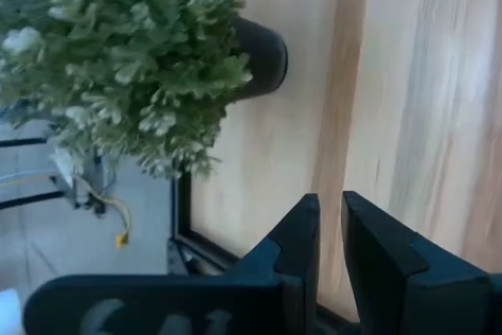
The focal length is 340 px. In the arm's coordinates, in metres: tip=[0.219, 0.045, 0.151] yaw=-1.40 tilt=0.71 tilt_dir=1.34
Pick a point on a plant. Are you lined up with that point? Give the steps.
Plant: pixel (97, 52)
Where the gripper would land if lowered straight down: (459, 156)
Gap right in the picture: about -0.135 m
Gap up in the picture: about 0.063 m
Picture right, in the arm's axes = (cos(yaw), sin(yaw)) = (cos(-1.40), sin(-1.40)) = (0.170, -0.985)
Picture up, in the arm's axes = (-sin(yaw), cos(yaw)) = (0.985, 0.170)
Move = gap right * picture right + gap up * picture up = -0.135 * (0.170, -0.985) + 0.063 * (0.985, 0.170) = (0.039, 0.144) m
Target = tip + move = (0.219, 0.045) + (0.039, 0.144) = (0.258, 0.189) m
Distance to move = sqrt(0.039^2 + 0.144^2) = 0.149 m
Lined up (within 0.02 m)? 0.149 >= 0.02, so no
